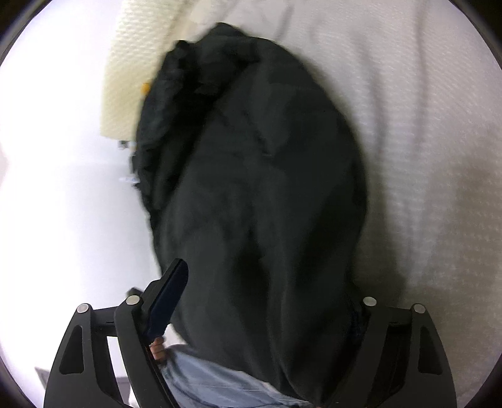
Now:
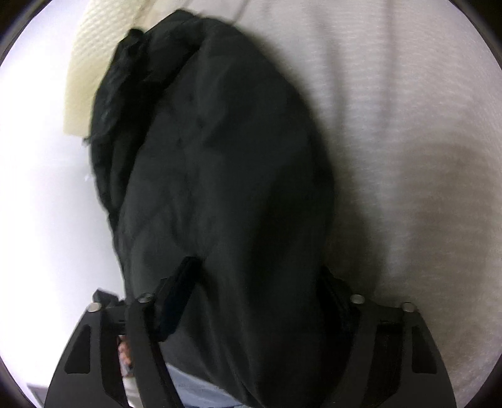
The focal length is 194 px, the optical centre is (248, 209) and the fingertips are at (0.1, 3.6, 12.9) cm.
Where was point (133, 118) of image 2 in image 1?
[185, 127]
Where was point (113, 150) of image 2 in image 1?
[161, 156]
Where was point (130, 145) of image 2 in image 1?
[180, 152]
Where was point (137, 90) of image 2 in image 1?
[189, 101]
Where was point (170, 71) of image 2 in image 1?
[221, 84]
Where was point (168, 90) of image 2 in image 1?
[219, 102]
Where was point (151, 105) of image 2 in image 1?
[202, 115]
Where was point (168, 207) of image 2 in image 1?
[225, 212]
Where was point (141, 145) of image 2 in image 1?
[192, 153]
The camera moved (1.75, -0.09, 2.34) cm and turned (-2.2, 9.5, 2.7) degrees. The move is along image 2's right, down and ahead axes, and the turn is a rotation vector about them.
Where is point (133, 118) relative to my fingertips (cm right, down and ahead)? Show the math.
In image 1: (185, 127)
Lens distortion: too large to triangulate
Depth ≈ 20.6 cm
Right of the camera ≈ -15.5 cm
Down from the camera ≈ -12.2 cm
From the fingertips = (right, down, depth) - fingertips = (-15.5, -12.2, 20.6) - (0.1, 3.6, 12.9) = (-15.6, -15.8, 7.7) cm
Between the fingers? no
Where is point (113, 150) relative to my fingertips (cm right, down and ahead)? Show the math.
In image 1: (161, 156)
Lens distortion: too large to triangulate
Depth ≈ 23.6 cm
Right of the camera ≈ -21.0 cm
Down from the camera ≈ -9.1 cm
From the fingertips = (right, down, depth) - fingertips = (-21.0, -9.1, 23.6) - (0.1, 3.6, 12.9) = (-21.1, -12.7, 10.7) cm
Between the fingers? no
